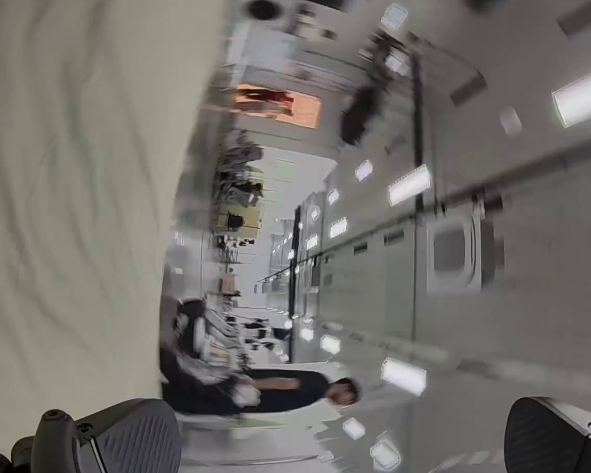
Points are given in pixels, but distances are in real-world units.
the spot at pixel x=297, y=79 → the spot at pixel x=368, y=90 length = 6 feet
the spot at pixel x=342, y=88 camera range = 25 feet
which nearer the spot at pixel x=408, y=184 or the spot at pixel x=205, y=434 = The spot at pixel x=205, y=434
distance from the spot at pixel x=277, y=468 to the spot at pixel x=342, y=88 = 28 feet
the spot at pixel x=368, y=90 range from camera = 22 feet
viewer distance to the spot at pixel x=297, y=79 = 24 feet
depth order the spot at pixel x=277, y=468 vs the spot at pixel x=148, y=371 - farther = The spot at pixel x=277, y=468
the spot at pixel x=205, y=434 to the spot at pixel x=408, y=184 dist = 17 feet
